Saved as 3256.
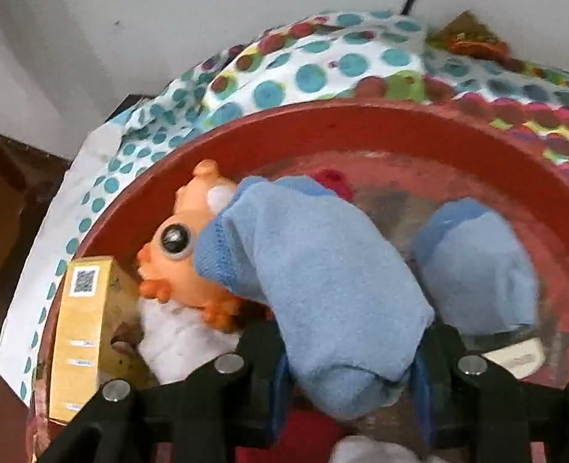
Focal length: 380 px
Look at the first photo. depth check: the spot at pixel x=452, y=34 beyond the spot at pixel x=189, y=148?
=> yes
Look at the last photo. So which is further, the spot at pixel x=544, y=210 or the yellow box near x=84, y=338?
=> the spot at pixel x=544, y=210
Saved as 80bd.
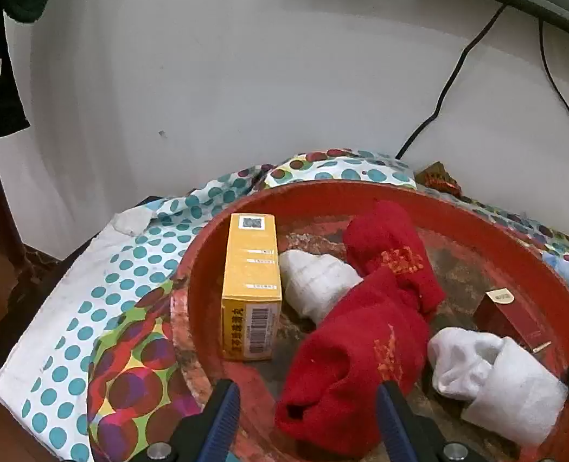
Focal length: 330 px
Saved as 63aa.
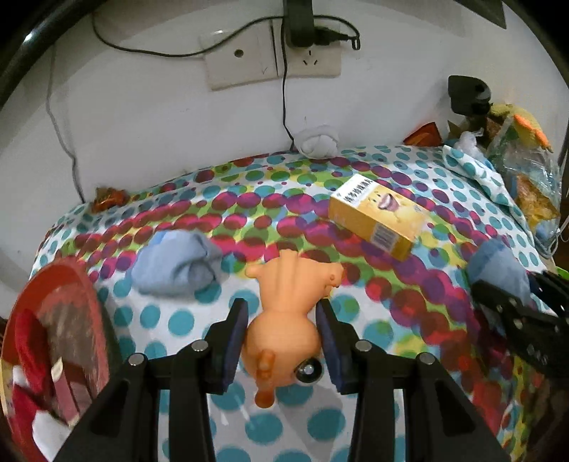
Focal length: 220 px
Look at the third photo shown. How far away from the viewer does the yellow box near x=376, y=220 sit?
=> 16.6 cm
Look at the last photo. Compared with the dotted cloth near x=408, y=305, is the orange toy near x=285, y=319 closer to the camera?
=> yes
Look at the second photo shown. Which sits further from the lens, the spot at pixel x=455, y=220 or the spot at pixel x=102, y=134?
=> the spot at pixel x=102, y=134
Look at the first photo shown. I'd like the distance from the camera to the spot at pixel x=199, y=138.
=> 23.6 cm
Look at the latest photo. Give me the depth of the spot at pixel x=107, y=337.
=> 13.6 cm
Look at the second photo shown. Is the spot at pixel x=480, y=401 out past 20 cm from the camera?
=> no
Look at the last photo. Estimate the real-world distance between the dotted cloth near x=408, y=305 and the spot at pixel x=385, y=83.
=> 30.1 cm
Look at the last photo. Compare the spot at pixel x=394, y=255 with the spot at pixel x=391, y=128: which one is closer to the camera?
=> the spot at pixel x=394, y=255
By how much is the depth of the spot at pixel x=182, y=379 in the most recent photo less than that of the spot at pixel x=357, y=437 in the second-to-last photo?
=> 7.1 cm
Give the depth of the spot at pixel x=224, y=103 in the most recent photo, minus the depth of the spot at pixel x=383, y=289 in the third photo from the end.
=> 13.7 cm
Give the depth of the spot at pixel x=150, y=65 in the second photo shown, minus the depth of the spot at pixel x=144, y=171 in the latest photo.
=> 28.3 cm
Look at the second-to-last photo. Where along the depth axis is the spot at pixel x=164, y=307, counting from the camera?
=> 22.9 cm
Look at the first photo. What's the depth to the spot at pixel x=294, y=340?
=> 9.4 cm
